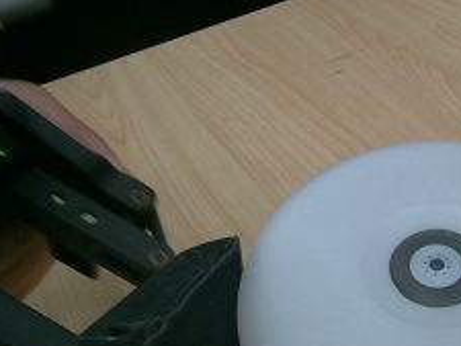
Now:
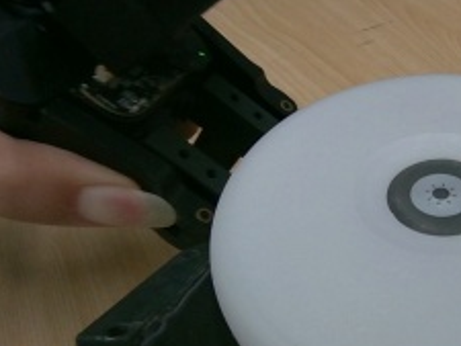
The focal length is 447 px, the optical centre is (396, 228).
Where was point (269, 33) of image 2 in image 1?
[244, 66]
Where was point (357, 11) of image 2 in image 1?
[329, 40]
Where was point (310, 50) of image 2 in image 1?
[283, 82]
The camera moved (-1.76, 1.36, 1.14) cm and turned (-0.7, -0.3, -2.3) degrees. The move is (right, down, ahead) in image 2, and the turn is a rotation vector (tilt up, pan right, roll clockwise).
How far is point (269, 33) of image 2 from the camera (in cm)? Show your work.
Match in image 1: (244, 66)
Lens distortion: small
With the camera's turn undone = (244, 66) rotated by (0.7, 0.3, 2.3) degrees = (253, 54)
Parallax in y = 54 − 33 = 21 px
Pixels from centre = 54 − 228 = -174 px
Depth = (focal length × move down − pixels from centre × move ahead) / parallax = (447 × 1.36 − (-174) × 1.14) / 21 = (607.92 − (-198.36)) / 21 = 806.28 / 21 = 38.4 cm
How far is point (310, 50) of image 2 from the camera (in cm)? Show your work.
Match in image 1: (283, 82)
Lens distortion: small
With the camera's turn undone = (283, 82) rotated by (0.7, 0.3, 2.3) degrees = (291, 72)
Parallax in y = 72 − 50 = 22 px
Pixels from centre = 72 − 228 = -156 px
Depth = (focal length × move down − pixels from centre × move ahead) / parallax = (447 × 1.36 − (-156) × 1.14) / 22 = (607.92 − (-177.84)) / 22 = 785.76 / 22 = 35.7 cm
